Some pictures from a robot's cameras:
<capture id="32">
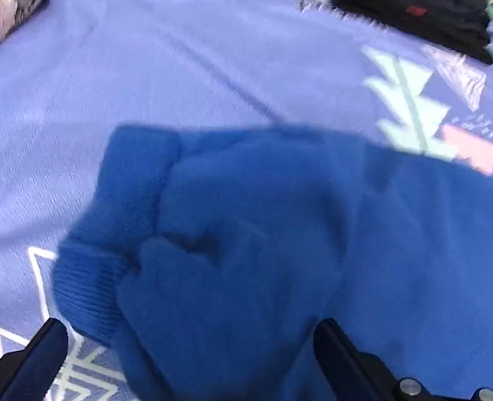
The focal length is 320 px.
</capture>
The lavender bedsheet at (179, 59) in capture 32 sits 23.1 centimetres from the camera.
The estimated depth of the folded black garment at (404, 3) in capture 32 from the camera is 25.9 centimetres.
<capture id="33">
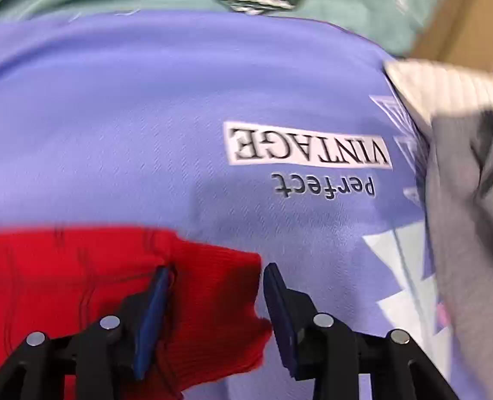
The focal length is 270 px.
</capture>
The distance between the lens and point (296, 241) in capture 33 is 16.3 centimetres.
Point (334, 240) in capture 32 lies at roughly 12.2 centimetres from the camera.
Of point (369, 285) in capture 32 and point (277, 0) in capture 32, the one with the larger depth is point (277, 0) in capture 32.
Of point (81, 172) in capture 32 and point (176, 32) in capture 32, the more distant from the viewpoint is point (176, 32) in capture 32.
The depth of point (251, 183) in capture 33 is 17.4 centimetres.
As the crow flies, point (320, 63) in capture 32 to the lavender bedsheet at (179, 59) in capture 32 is 11.9 centimetres.
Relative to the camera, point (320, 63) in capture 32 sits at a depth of 25.2 centimetres.
